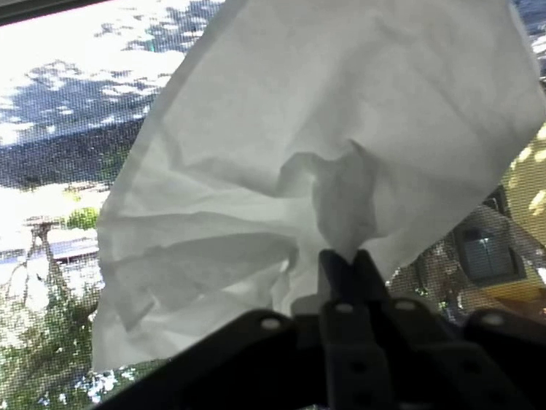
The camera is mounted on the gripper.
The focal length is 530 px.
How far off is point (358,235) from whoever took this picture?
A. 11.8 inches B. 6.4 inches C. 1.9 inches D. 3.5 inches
B. 6.4 inches

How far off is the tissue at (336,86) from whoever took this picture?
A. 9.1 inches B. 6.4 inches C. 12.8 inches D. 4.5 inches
B. 6.4 inches

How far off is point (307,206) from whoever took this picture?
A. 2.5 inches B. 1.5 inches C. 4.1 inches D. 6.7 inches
D. 6.7 inches

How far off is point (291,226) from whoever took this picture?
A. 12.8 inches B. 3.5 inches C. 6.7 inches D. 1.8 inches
C. 6.7 inches

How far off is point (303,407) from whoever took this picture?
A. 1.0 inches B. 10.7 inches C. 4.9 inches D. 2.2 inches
C. 4.9 inches

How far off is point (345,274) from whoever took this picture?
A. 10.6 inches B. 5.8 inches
B. 5.8 inches

